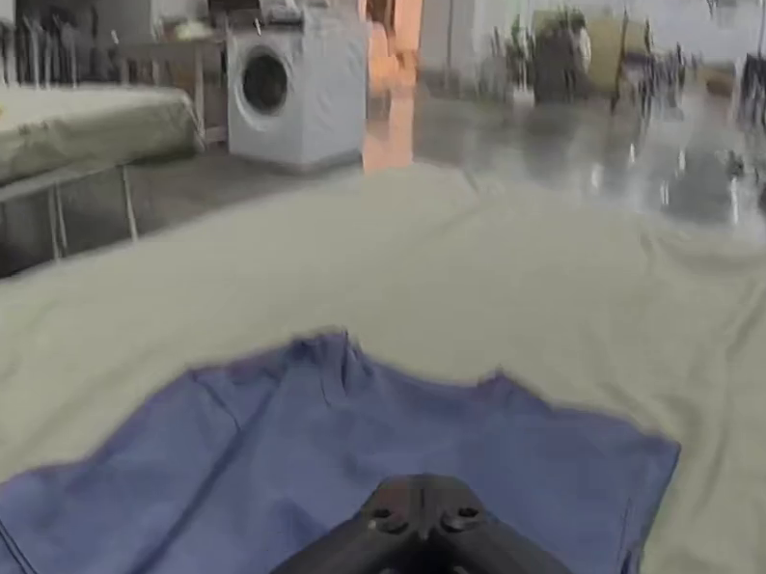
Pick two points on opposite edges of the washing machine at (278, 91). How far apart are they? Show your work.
Physical size ≈ 77.0 cm
Opposite edges: (229, 91), (366, 91)
Size in pixels = 366 − 229 = 137 px
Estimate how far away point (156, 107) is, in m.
1.38
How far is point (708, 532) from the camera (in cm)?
31.0
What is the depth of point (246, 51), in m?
2.74
